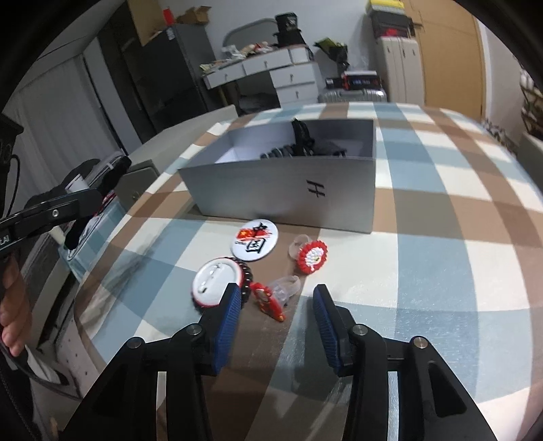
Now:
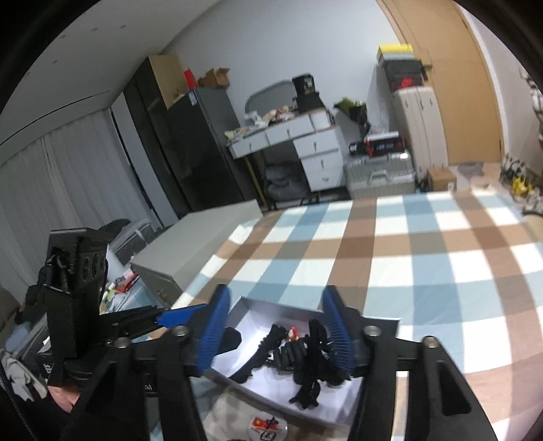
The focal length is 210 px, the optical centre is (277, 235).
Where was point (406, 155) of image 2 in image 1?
[382, 93]
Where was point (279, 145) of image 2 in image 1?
[255, 76]
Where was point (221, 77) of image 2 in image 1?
[201, 14]
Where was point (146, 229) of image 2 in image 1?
[118, 161]
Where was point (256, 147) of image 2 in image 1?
[232, 77]
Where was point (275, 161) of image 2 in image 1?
[249, 94]
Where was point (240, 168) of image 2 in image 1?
[213, 98]
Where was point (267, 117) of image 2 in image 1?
[246, 50]
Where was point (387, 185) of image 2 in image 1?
hidden
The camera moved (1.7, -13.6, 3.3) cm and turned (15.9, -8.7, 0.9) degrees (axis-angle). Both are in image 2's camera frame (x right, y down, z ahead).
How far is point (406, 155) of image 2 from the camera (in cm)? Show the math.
Same point in image 1: (382, 93)
Lens distortion: too large to triangulate
Depth by eye ~ 104.4 cm
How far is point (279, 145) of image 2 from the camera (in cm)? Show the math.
Same point in image 1: (255, 76)
Lens distortion: too large to triangulate
Depth by eye ~ 200.7 cm
